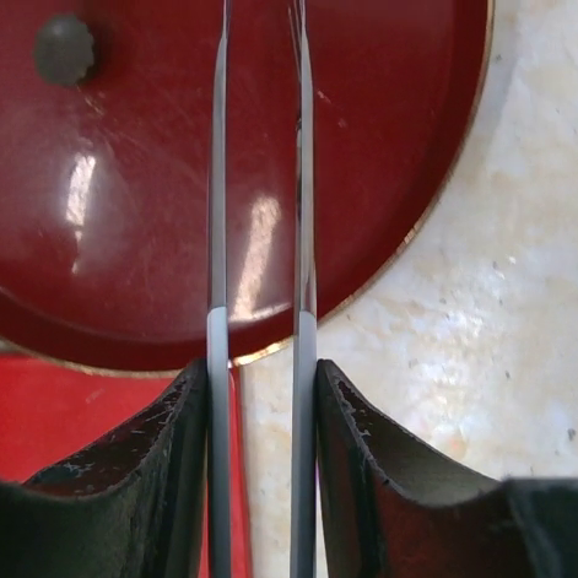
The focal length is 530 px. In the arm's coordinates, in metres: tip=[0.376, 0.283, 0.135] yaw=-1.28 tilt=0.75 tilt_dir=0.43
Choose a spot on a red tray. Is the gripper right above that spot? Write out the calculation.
Red tray: at (25, 181)
Where the gripper would land: (295, 315)
Offset right in the picture ~ -0.135 m
Offset up in the picture ~ 0.061 m
Picture right, in the arm's axes = (cos(yaw), sin(yaw)) = (cos(-1.28), sin(-1.28)) = (0.287, -0.958)
Picture up, in the arm's axes = (-sin(yaw), cos(yaw)) = (0.958, 0.287)
Move = offset right * picture right + offset up * picture up = -0.135 * (0.287, -0.958) + 0.061 * (0.958, 0.287) = (0.020, 0.147) m
Goal = tip + move = (0.376, 0.283) + (0.020, 0.147) = (0.396, 0.430) m
Distance to move = sqrt(0.020**2 + 0.147**2) = 0.148 m
Lined up (within 0.02 m)? 0.148 >= 0.02, so no
